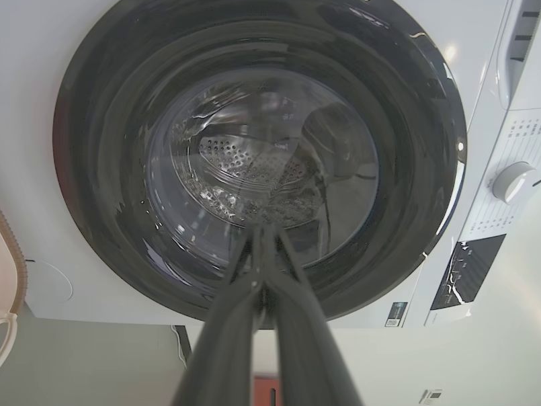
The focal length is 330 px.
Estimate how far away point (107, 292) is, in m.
0.592
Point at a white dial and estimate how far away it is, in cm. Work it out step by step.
Pixel: (517, 181)
Edges: (503, 201), (530, 165)
Span in the image = sqrt((530 - 503)^2 + (201 - 165)^2) = 45 px
Actual span: about 5.7 cm
Distance from the camera = focal length * actual span / span in the image = 330 * 5.7 / 45 = 41.8 cm
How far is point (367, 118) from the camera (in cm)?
37.9
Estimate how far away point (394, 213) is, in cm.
42.7
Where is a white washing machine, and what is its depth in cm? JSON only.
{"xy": [177, 95], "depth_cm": 39.5}
